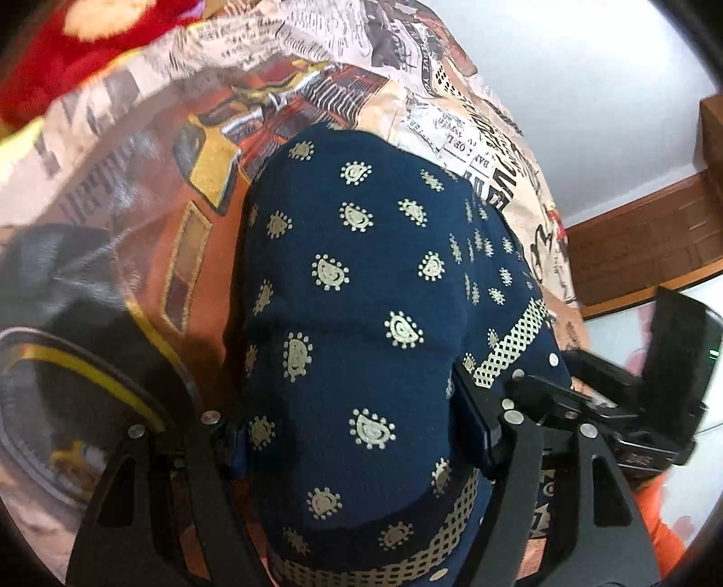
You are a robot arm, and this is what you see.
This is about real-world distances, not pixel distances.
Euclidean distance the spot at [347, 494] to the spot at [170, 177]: 139 mm
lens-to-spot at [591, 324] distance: 1093 mm
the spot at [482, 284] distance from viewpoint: 136 mm
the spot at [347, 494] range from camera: 64 mm
